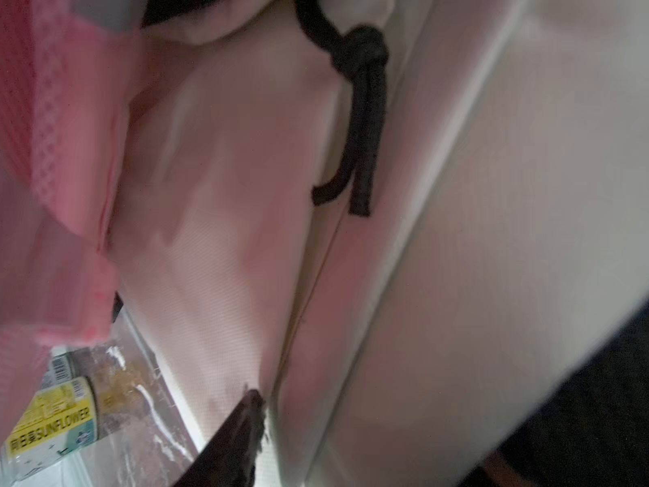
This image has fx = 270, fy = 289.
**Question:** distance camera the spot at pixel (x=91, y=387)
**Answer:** About 35.9 cm.

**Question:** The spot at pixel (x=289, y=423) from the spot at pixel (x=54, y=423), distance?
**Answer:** About 40.2 cm.

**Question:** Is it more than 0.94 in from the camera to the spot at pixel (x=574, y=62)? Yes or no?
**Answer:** Yes.

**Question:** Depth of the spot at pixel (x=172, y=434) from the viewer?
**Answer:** About 21.8 cm.

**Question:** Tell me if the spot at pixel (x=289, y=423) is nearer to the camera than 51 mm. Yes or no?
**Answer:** No.

